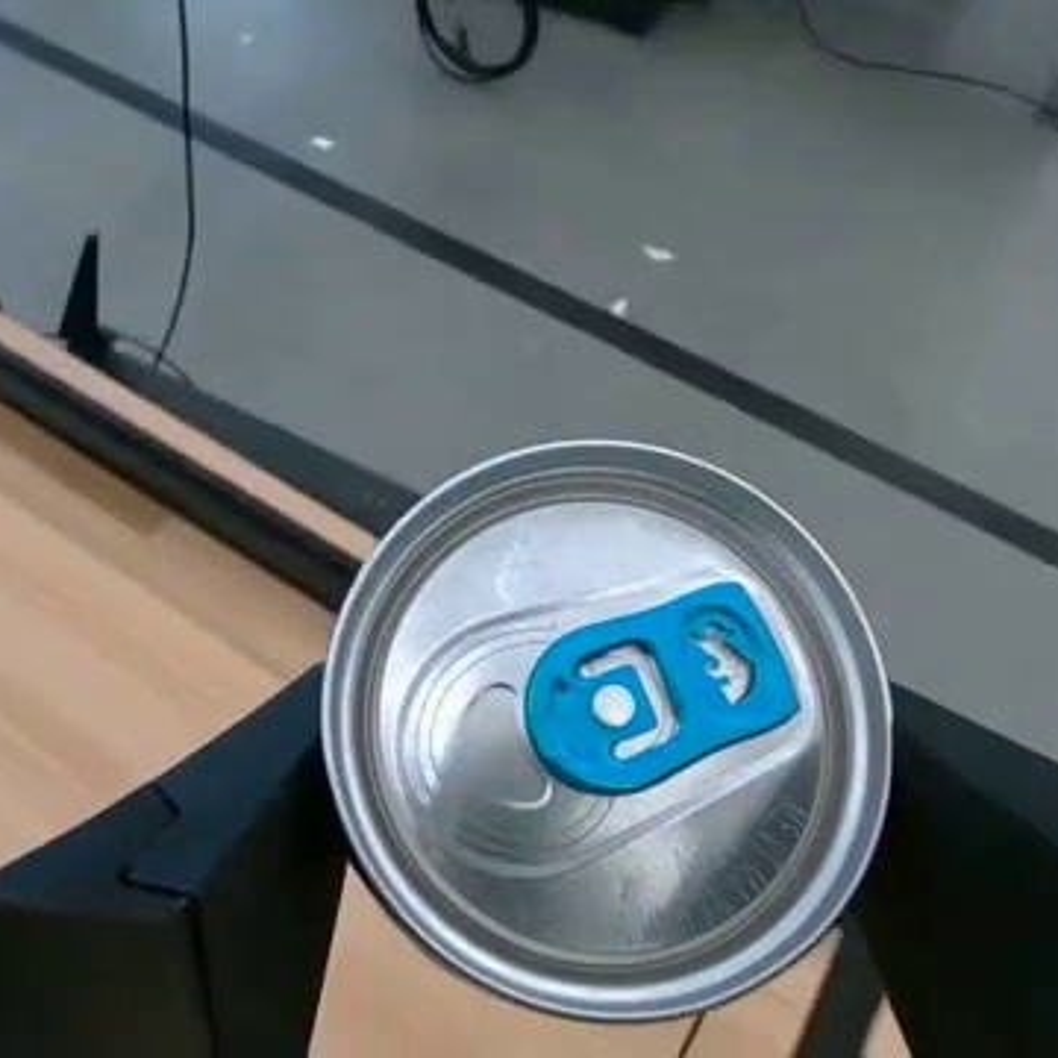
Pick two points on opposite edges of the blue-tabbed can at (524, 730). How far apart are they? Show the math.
True span ≈ 5.2 cm
Endpoints: (324, 730), (889, 730)
Apparent span = 889 - 324 = 565 px
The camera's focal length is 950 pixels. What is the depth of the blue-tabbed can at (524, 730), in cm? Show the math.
Distance = focal length * true span / apparent span = 950 * 5.2 / 565 = 8.7 cm
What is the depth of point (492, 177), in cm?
194.4
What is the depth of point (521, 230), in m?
1.863
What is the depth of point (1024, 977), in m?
0.068
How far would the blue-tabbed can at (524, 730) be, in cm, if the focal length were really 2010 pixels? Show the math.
Distance = focal length * true span / apparent span = 2010 * 5.2 / 565 = 18.5 cm
